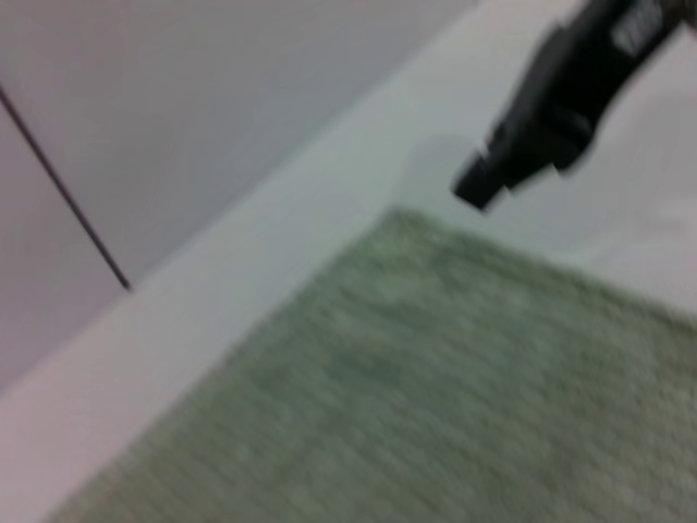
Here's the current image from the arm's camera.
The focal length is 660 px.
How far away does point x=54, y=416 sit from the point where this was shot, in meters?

About 0.37m

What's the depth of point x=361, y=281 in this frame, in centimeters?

About 39cm

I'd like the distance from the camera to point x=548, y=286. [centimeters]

About 35cm

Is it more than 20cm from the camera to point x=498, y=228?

Yes

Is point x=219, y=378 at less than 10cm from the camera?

No

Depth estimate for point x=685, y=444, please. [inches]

About 11in

